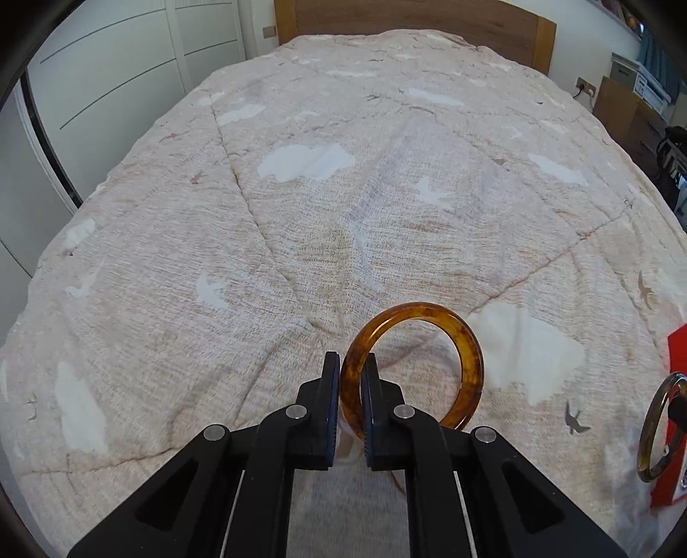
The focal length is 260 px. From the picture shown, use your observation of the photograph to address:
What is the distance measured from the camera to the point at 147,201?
0.240m

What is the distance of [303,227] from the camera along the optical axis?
0.199 m

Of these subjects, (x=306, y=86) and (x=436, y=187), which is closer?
(x=436, y=187)

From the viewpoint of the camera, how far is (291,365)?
0.143m

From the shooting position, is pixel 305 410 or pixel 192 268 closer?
pixel 305 410

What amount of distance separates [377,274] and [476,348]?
8.1cm

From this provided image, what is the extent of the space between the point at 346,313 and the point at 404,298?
0.123ft

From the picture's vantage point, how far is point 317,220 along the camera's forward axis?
203 millimetres

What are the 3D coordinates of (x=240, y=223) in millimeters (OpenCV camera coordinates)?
(-93, -59, 206)

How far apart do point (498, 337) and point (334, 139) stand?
26.9cm

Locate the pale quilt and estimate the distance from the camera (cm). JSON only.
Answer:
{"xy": [300, 240], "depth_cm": 19.3}

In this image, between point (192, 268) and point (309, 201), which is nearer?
point (192, 268)

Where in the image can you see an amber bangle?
(470, 360)

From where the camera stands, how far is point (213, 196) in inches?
9.11

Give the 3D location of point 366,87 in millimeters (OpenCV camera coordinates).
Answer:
(34, -410, 410)

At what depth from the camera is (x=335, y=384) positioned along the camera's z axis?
93 millimetres

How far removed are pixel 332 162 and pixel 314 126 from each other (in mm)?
107

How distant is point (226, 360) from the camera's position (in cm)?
14.0

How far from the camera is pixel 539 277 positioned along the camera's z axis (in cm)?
17.0
